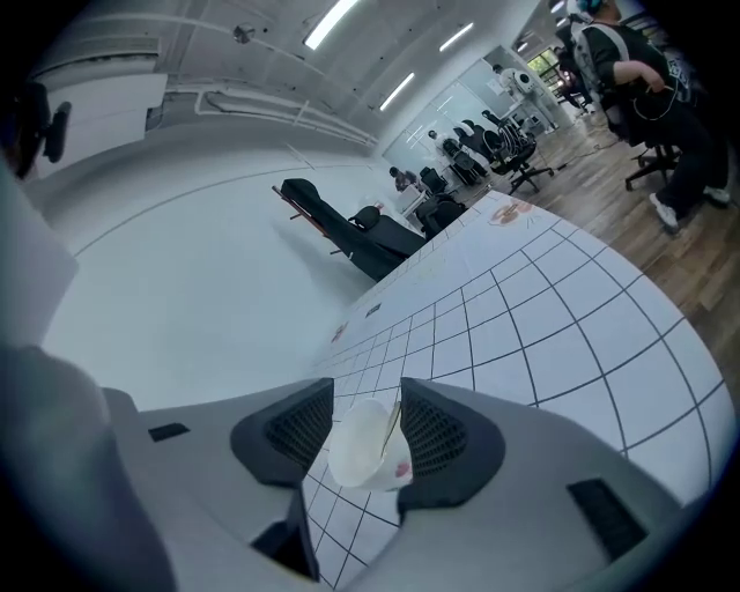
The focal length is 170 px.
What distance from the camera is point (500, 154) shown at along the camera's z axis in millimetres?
1349

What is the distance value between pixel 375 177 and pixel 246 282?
12.380ft

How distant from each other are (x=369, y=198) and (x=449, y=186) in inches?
133.85

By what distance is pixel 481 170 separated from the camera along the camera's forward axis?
3049 mm

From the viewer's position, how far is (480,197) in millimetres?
2564

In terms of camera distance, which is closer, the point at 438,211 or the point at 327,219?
the point at 438,211

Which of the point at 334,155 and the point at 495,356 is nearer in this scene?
the point at 495,356

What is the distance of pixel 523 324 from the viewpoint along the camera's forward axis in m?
0.177

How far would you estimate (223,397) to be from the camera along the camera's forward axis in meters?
0.520

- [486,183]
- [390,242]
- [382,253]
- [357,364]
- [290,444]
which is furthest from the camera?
[486,183]

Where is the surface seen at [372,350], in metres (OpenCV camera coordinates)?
(0.010, 0.163, 0.453)

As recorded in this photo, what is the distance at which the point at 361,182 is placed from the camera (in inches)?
109.29

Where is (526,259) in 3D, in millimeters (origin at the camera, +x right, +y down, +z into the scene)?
(263, -52, 231)

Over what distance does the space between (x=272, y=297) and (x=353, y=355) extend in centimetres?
62.4

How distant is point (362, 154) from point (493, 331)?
5.511 m

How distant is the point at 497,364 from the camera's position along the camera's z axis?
6.83 inches

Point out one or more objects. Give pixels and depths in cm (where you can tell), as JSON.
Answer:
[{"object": "spoon handle", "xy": [392, 420]}, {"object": "cup", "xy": [367, 443], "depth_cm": 17.3}]

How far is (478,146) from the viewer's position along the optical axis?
1.537m
